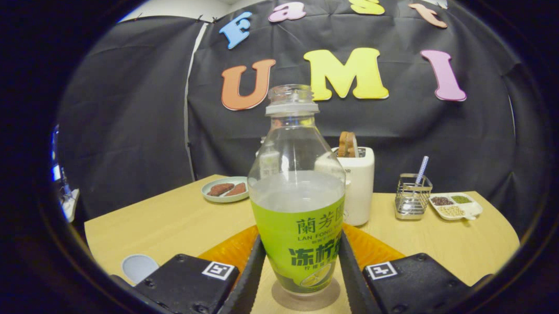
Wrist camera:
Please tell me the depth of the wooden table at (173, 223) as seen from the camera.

351mm

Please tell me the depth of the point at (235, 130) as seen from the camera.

762mm

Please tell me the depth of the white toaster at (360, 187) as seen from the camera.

290mm

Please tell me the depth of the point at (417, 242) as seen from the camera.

206mm

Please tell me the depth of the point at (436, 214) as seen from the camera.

270mm

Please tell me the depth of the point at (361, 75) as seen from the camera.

491mm

